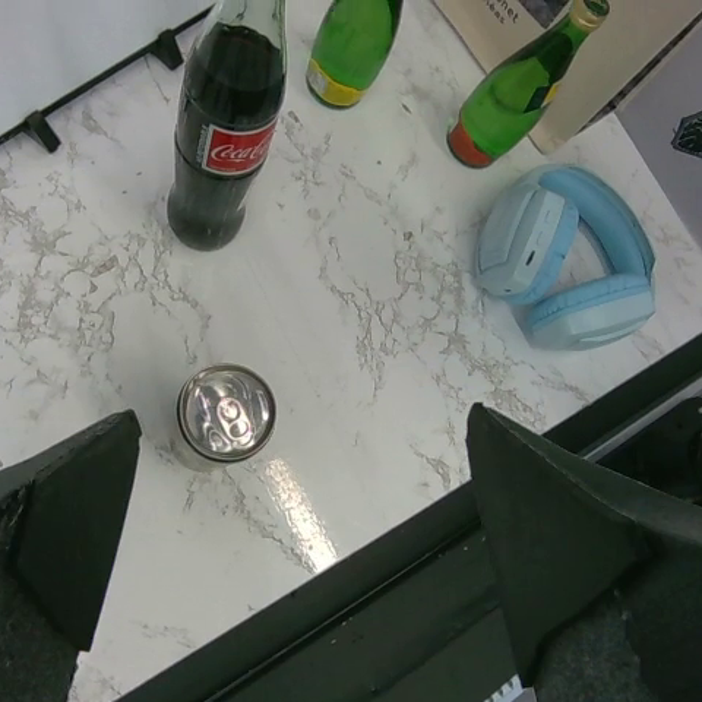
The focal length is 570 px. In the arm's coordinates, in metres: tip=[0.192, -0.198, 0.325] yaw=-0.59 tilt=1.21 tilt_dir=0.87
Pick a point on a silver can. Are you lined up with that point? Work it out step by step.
Silver can: pixel (225, 402)
Where the gripper would land if lowered vertically: (189, 502)
Offset right in the picture ≈ 0.004 m
Offset up in the picture ≈ 0.045 m
Picture right, in the arm's axes = (cos(yaw), sin(yaw)) = (cos(-0.59), sin(-0.59)) = (0.831, -0.556)
Picture up, in the arm's axes = (-sin(yaw), cos(yaw)) = (0.556, 0.831)
Move = offset right · picture right + offset up · picture up = 0.004 · (0.831, -0.556) + 0.045 · (0.556, 0.831) = (0.028, 0.035) m
New position = tip + move = (0.192, -0.198) + (0.028, 0.035) = (0.220, -0.163) m
Length of the move = √(0.028² + 0.035²) = 0.045 m
Lined up (within 0.02 m)? 0.045 ≥ 0.02, so no
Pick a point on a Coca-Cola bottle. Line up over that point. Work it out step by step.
Coca-Cola bottle: pixel (234, 73)
Where the gripper would land if lowered vertically: (189, 502)
Offset right in the picture ≈ -0.007 m (measured in the arm's xy plane; from this camera angle, the point appears right of the landing spot)
Offset up in the picture ≈ 0.215 m
Picture right, in the arm's axes = (cos(yaw), sin(yaw)) = (cos(-0.59), sin(-0.59)) = (0.831, -0.556)
Picture up, in the arm's axes = (-sin(yaw), cos(yaw)) = (0.556, 0.831)
Move = offset right · picture right + offset up · picture up = -0.007 · (0.831, -0.556) + 0.215 · (0.556, 0.831) = (0.114, 0.183) m
New position = tip + move = (0.192, -0.198) + (0.114, 0.183) = (0.306, -0.015) m
Length of the move = √(0.114² + 0.183²) = 0.216 m
Lined up before the move (within 0.02 m)? 0.216 ≥ 0.02, so no
